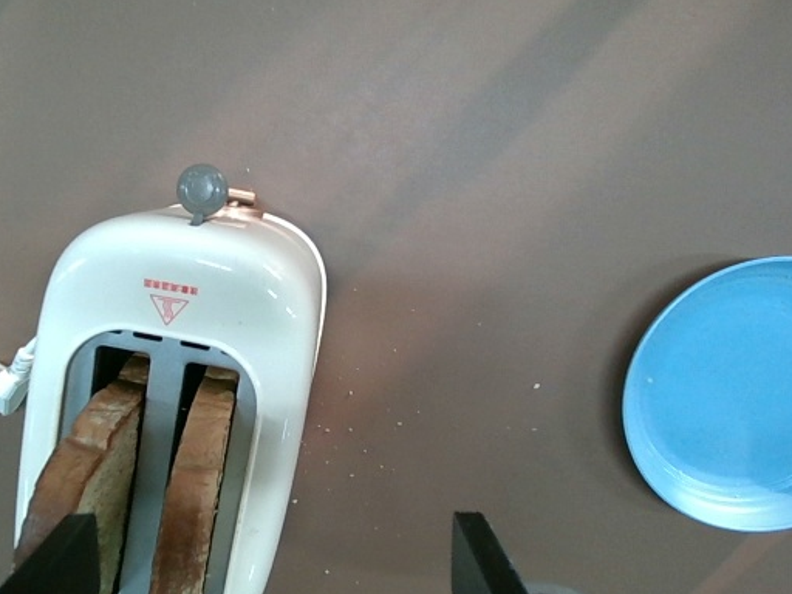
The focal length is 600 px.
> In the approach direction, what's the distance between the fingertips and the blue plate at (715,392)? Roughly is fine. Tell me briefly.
Roughly 10 inches ahead of the tips.
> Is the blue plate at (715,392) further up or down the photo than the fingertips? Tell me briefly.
In the photo, the blue plate at (715,392) appears further up.
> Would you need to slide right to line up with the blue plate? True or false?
True.
